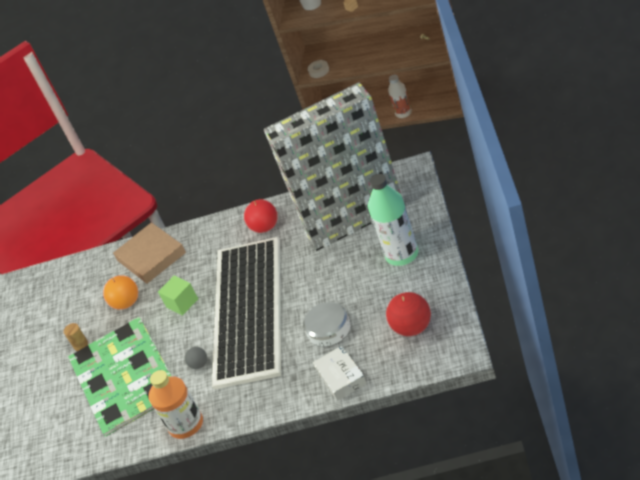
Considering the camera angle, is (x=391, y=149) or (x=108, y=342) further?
(x=391, y=149)

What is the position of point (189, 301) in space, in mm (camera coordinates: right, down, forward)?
(-260, 122, 2365)

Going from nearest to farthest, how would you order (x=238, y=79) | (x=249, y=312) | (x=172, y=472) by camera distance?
(x=249, y=312)
(x=172, y=472)
(x=238, y=79)

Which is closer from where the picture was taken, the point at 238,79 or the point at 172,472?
the point at 172,472

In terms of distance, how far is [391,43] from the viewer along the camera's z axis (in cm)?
383.9

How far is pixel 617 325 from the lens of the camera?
309.2cm

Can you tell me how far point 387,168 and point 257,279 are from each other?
337mm

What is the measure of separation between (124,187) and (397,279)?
4.161 ft

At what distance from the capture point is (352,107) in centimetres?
220.8

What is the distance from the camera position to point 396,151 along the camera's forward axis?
12.530 feet

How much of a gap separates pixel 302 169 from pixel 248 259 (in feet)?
0.835

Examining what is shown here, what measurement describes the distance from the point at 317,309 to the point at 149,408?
36.2 cm

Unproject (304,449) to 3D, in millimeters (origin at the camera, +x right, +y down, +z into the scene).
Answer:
(-40, 545, 3088)

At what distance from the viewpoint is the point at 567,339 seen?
3105mm

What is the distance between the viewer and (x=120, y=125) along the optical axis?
14.250ft

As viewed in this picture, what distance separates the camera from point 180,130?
4220mm

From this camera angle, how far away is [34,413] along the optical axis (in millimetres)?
2285

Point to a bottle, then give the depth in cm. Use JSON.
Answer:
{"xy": [175, 405], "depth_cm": 207.9}
